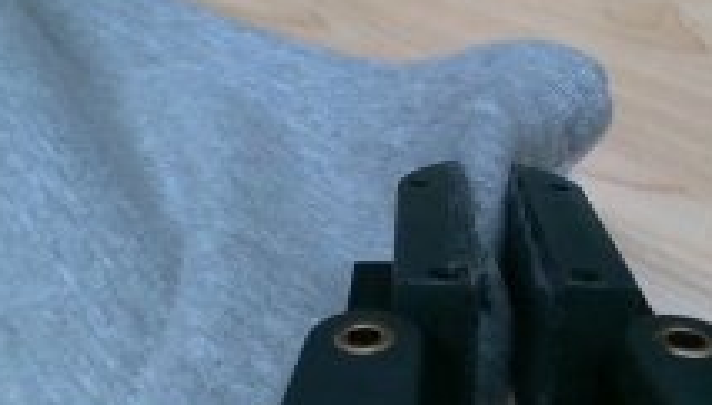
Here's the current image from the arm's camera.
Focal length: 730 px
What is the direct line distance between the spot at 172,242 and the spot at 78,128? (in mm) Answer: About 36 mm.
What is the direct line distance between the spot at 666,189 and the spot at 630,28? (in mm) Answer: About 73 mm.
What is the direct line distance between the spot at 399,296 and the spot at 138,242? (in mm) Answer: About 95 mm.
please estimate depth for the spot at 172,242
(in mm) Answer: I'd estimate 160 mm.
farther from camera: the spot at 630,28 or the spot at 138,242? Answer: The spot at 630,28 lies farther out.
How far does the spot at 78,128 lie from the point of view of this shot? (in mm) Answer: It's about 171 mm away.
